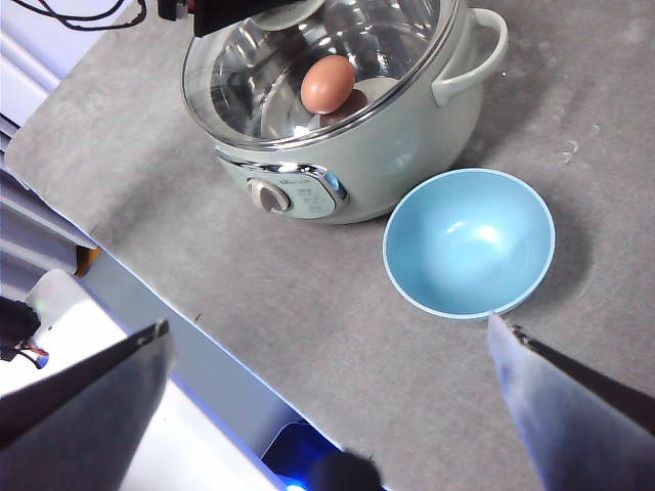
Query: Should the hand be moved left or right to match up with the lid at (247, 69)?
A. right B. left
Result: B
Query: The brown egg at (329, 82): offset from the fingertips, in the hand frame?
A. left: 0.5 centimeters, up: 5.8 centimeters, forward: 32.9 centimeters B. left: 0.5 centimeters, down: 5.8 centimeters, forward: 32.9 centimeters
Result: A
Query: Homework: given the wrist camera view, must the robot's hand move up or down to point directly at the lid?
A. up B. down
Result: A
